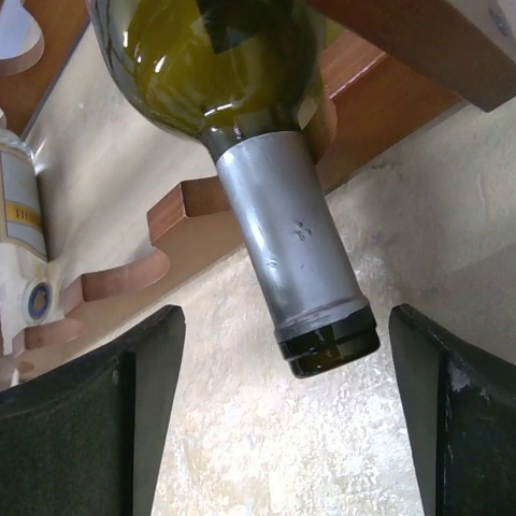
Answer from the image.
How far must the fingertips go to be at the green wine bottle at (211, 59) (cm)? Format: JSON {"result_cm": 7.7}
